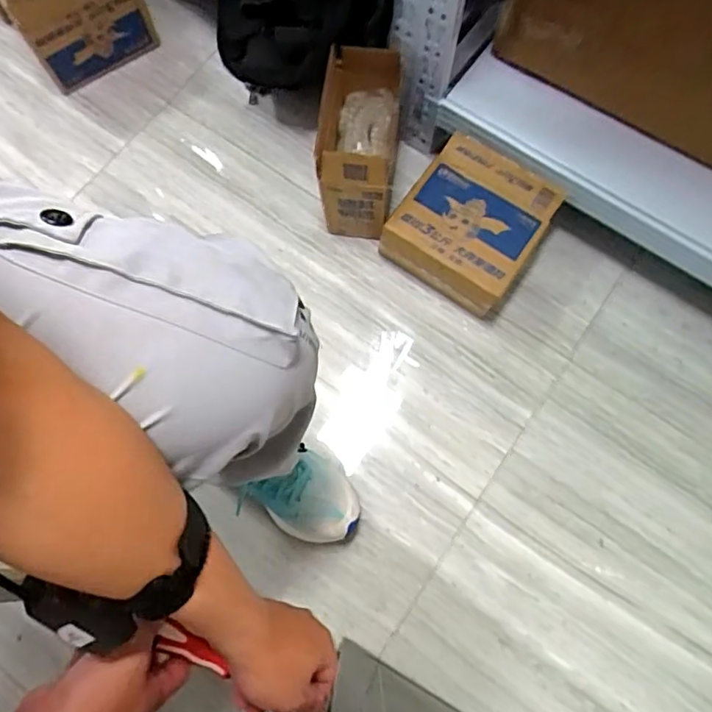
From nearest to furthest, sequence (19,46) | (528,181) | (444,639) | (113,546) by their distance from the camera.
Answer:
(113,546) → (444,639) → (528,181) → (19,46)

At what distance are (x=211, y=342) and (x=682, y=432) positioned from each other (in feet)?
2.627

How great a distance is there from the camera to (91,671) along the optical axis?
388mm

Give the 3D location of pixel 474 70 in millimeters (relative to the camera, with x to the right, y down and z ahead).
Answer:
(176, -426, 878)

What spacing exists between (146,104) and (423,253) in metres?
0.603

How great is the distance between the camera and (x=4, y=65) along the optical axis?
1102mm

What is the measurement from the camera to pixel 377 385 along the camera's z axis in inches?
34.62

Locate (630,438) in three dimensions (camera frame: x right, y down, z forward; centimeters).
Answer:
(40.7, 12.2, 87.1)

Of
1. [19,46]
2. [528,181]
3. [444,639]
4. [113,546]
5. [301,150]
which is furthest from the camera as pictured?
[19,46]

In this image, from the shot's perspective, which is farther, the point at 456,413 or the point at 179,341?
the point at 456,413

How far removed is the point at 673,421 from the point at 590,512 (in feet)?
0.621

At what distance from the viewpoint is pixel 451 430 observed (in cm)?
86.7

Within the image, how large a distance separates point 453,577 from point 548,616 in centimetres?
13.6

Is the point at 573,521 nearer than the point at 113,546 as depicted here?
No

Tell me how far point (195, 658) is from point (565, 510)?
571 mm

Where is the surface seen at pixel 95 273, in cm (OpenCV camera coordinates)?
(-13.8, -4.4, 31.1)

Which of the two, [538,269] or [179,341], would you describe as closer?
[179,341]

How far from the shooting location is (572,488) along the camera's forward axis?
0.852 meters

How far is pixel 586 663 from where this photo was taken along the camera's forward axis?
2.567 feet

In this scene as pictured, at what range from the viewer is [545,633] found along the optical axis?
0.791 metres

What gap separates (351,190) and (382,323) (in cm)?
21.1

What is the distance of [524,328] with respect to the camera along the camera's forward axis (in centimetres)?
90.8

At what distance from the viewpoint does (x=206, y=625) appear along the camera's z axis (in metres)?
0.378
